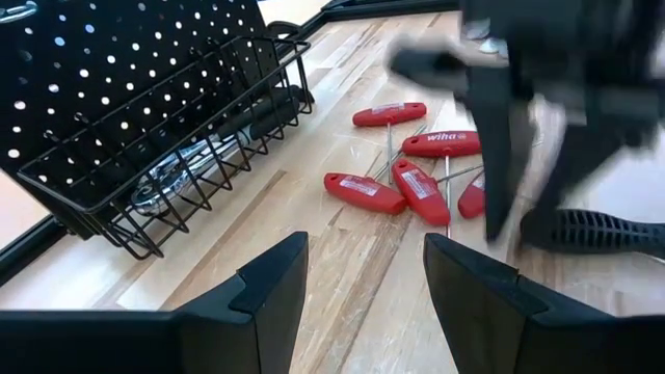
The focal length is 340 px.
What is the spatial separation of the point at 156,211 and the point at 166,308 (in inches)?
3.71

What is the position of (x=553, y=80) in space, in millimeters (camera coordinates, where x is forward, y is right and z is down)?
(147, 96, -48)

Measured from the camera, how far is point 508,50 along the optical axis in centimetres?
15.2

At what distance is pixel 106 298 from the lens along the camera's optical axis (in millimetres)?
269

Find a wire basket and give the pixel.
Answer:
(167, 177)

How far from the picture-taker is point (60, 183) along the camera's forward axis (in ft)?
0.885

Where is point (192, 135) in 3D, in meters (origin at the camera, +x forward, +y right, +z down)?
(0.262, -0.111, -0.042)

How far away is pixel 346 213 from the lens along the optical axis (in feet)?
0.914

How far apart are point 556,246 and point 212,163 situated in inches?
11.58

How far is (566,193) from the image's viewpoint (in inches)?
6.12

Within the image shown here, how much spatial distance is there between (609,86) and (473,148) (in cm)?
15.6

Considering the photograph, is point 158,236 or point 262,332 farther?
point 158,236

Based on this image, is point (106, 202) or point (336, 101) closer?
point (106, 202)

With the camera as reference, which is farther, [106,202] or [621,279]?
[106,202]

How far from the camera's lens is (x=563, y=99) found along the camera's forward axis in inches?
5.92

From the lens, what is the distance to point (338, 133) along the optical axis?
1.215 feet

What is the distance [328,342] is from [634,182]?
9.39 inches

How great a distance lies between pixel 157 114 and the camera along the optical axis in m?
0.330
